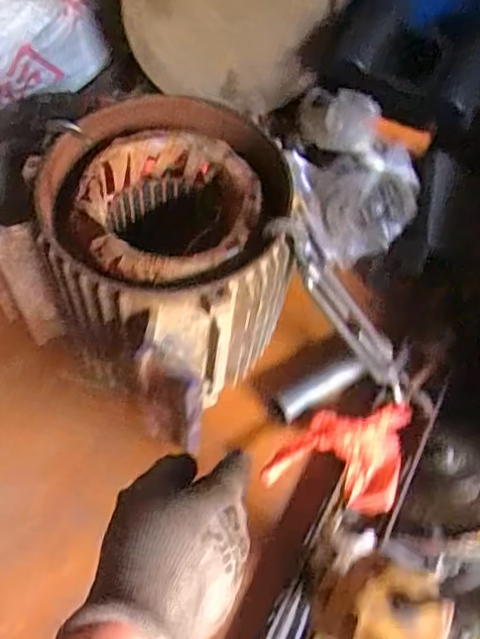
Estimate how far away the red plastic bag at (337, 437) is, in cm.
60.8
